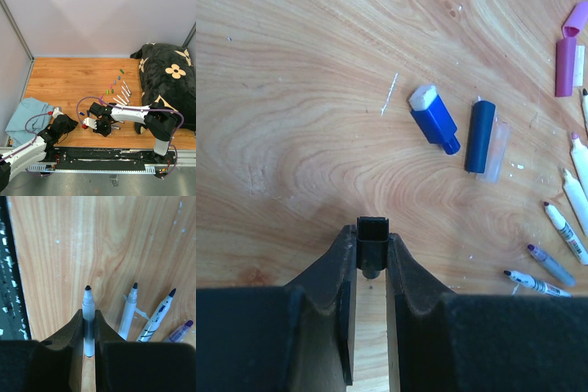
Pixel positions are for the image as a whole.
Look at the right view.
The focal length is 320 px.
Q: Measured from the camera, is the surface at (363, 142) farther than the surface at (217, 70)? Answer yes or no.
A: Yes
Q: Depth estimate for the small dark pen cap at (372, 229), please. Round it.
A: 13 cm
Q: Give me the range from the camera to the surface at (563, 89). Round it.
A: 25 cm
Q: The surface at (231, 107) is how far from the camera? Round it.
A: 11 cm
